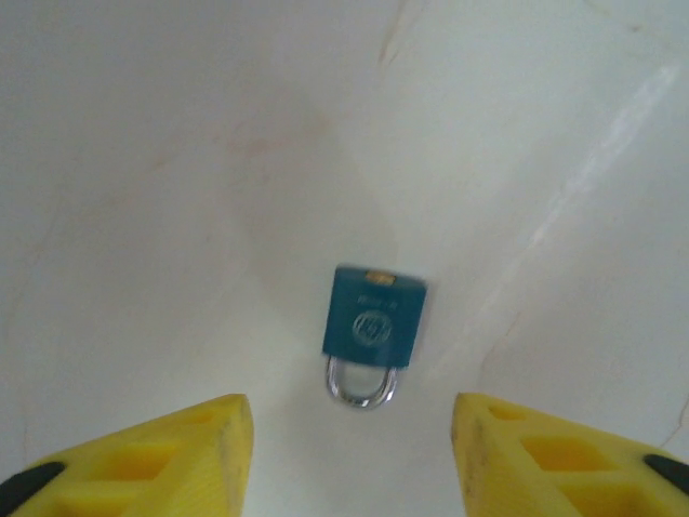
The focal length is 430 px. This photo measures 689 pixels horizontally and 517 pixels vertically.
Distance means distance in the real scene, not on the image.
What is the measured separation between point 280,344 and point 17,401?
89 millimetres

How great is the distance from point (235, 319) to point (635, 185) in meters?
0.116

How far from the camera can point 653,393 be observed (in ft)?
0.427

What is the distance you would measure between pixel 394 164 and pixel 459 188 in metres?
0.018

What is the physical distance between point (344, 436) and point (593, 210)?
10.0 centimetres

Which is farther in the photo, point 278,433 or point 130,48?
point 278,433

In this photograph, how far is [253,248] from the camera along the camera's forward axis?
0.118 m

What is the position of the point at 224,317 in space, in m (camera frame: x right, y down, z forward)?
(-0.035, 0.017, 0.125)

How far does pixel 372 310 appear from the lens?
0.368ft

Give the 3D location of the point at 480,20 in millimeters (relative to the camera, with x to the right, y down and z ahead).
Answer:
(32, -56, 99)

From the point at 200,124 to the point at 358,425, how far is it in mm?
101

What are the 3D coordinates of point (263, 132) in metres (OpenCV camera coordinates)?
(-0.021, -0.032, 0.108)

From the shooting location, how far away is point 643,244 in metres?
0.116

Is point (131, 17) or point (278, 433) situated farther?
point (278, 433)

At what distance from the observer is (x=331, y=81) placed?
104 millimetres

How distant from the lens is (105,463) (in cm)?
6.5

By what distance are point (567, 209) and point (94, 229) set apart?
5.08 inches

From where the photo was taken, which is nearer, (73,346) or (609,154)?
(609,154)

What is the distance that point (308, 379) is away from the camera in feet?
0.429

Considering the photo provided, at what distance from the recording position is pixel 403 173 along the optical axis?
0.111 meters

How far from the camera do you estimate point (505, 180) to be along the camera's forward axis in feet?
0.364
